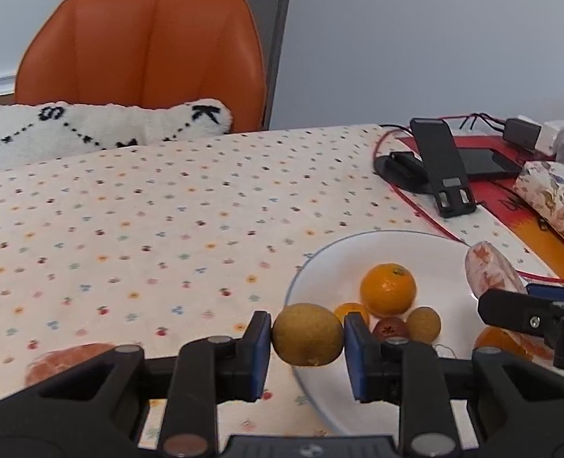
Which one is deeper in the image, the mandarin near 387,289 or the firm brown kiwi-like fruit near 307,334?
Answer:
The mandarin
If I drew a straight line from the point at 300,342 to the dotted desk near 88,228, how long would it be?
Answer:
26.3 cm
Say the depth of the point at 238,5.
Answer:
68.2 cm
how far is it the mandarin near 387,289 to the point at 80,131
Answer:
57.9 cm
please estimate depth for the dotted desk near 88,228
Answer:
33.7 cm
